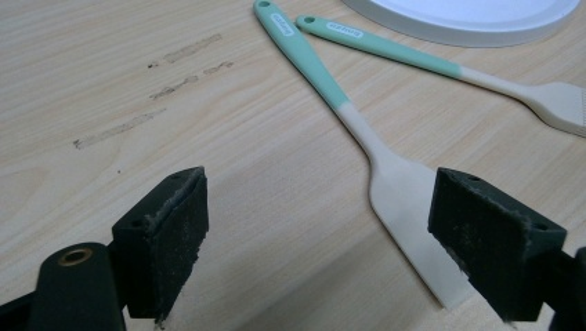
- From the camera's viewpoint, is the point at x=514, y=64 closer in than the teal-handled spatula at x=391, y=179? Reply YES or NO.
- NO
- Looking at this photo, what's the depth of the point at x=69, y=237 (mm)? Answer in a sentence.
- The range from the camera to the point at x=69, y=237 is 130 millimetres.
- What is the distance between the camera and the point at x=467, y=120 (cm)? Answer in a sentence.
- The depth of the point at x=467, y=120 is 17.0 centimetres.
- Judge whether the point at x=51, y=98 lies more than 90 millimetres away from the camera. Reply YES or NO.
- YES
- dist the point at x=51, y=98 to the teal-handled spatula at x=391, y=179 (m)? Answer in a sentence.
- Measured in 3D, the distance from the point at x=51, y=98 to the teal-handled spatula at x=391, y=179 is 0.190 metres.
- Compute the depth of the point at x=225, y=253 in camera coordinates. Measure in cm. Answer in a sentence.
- Seen from the camera, the point at x=225, y=253 lies at a depth of 13.0 centimetres.
